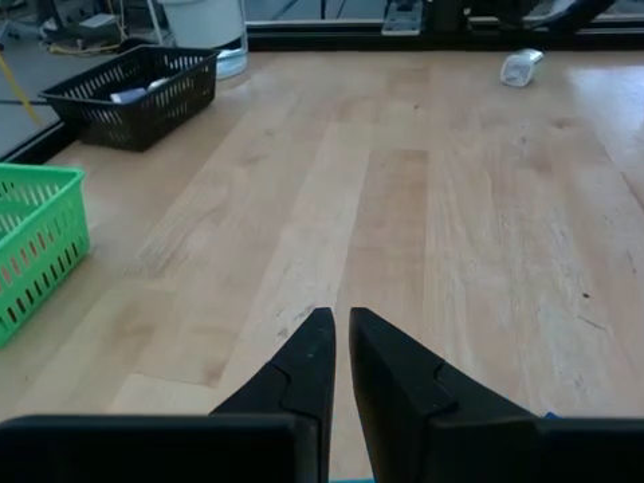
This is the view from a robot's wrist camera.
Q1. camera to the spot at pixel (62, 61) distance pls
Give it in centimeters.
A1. 331.2 centimeters

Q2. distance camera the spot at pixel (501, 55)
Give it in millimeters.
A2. 553 millimeters

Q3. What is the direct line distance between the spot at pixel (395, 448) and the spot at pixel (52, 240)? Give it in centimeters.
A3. 24.3 centimeters

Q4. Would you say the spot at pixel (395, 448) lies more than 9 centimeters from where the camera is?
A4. No

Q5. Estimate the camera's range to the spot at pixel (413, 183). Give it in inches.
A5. 13.3 inches

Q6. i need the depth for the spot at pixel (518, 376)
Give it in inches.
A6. 8.1 inches

